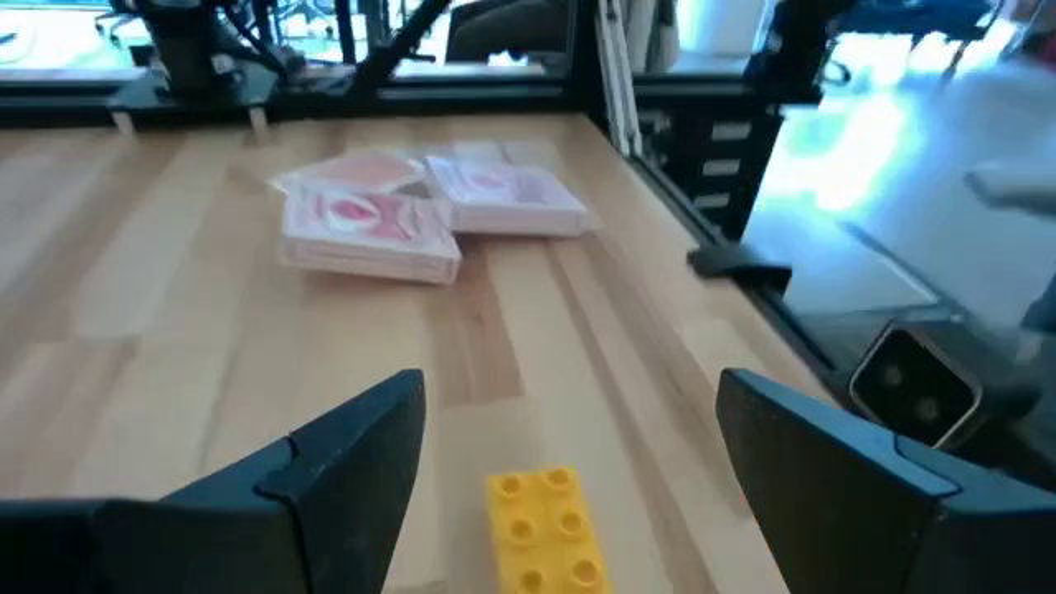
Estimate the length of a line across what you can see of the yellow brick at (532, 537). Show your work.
True size ≈ 3.1 cm
Opposite edges: (494, 543), (592, 528)
Size in the image = √((592 - 494)² + (543 - 528)²) = 99 px
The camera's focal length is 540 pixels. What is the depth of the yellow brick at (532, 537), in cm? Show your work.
Depth = focal length · true size / size in the image = 540 · 3.1 / 99 = 16.9 cm
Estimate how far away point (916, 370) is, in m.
0.202
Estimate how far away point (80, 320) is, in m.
0.264
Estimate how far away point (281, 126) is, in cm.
48.0
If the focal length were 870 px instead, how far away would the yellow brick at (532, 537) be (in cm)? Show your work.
Depth = focal length · true size / size in the image = 870 · 3.1 / 99 = 27.2 cm
